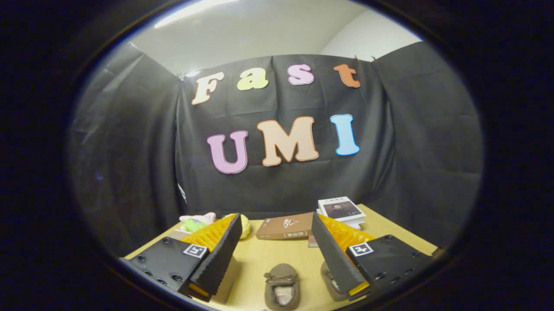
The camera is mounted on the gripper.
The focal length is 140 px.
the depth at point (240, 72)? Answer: about 34.0 inches
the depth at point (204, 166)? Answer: about 35.4 inches
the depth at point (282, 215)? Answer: about 35.5 inches
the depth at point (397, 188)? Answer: about 32.5 inches
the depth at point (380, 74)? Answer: about 30.7 inches
